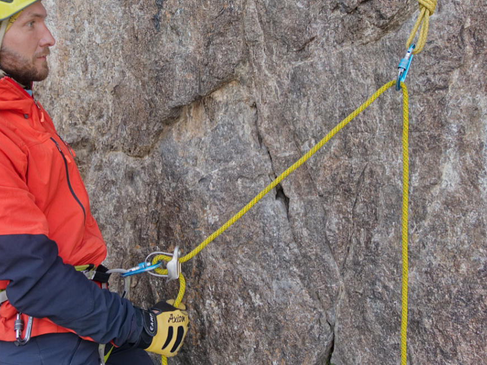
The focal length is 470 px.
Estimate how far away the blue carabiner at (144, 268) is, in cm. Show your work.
Edges: (121, 274), (161, 264)
Actual size ≈ 25.3 cm
Size in pixels = sqrt((161 - 121)^2 + (274 - 264)^2) = 41 px
Distance = focal length * actual size / size in pixels = 470 * 25.3 / 41 = 290.0 cm
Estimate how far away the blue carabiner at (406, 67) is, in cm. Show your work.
Edges: (412, 43), (395, 89)
Actual size ≈ 25.3 cm
Size in pixels = sqrt((412 - 395)^2 + (89 - 43)^2) = 49 px
Distance = focal length * actual size / size in pixels = 470 * 25.3 / 49 = 242.7 cm
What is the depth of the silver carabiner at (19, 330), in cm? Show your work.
Edges: (21, 314), (17, 344)
Actual size ≈ 15.0 cm
Size in pixels = sqrt((21 - 17)^2 + (344 - 314)^2) = 30 px
Distance = focal length * actual size / size in pixels = 470 * 15.0 / 30 = 235.0 cm
